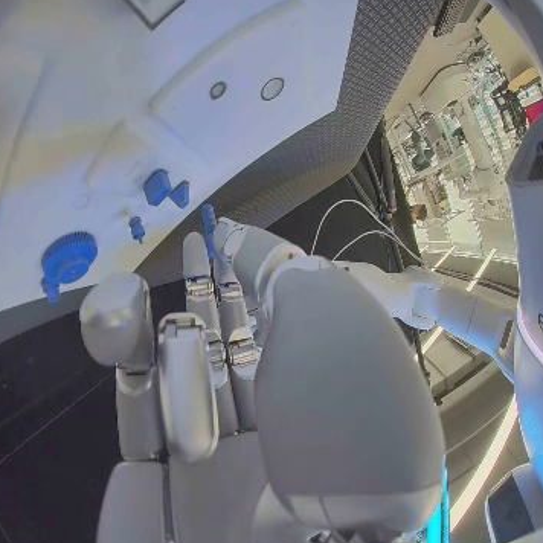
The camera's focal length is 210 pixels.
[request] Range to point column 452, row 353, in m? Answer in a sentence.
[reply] In this image, the depth of point column 452, row 353 is roughly 2.961 meters.
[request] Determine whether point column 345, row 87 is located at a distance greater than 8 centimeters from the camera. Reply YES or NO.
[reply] YES
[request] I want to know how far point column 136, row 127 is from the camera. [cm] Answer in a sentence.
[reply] From the viewpoint of this photo, point column 136, row 127 is 11.4 centimeters away.
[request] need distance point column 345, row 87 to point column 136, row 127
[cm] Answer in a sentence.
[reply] The distance of point column 345, row 87 from point column 136, row 127 is about 22.2 centimeters.
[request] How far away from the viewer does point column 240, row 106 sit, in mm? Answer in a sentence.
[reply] The distance from the camera to point column 240, row 106 is 157 millimeters.
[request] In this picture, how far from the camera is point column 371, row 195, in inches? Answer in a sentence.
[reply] Relative to the camera, point column 371, row 195 sits at a depth of 27.1 inches.
